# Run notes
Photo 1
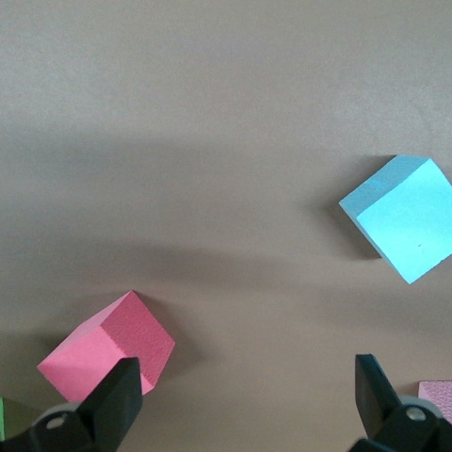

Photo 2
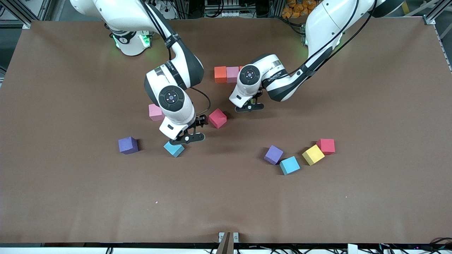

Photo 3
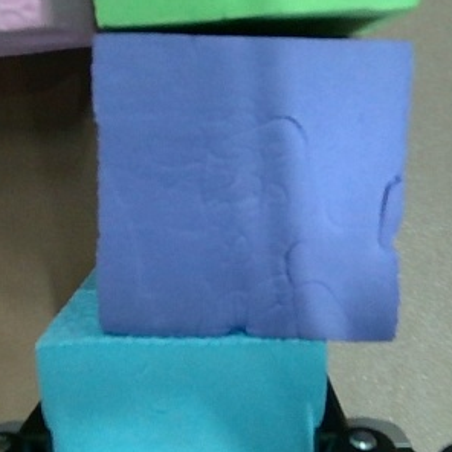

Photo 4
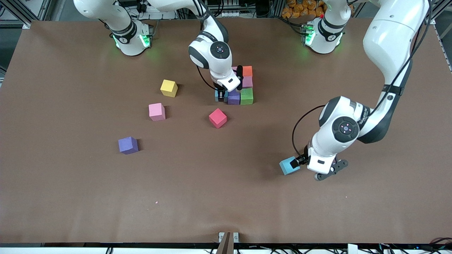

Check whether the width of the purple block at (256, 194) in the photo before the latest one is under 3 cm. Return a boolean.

false

